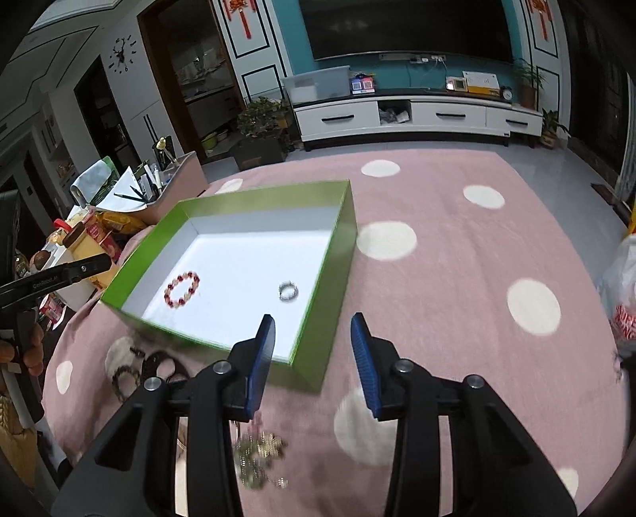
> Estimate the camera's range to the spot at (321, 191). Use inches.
It's roughly 10.7 in from the lens.
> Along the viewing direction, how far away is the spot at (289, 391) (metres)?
0.180 m.
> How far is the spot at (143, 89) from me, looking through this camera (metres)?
1.658 m or so.
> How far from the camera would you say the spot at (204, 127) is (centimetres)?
Estimated at 266.4 cm.
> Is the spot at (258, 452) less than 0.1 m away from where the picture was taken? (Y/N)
N
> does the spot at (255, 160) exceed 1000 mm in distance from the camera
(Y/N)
Y
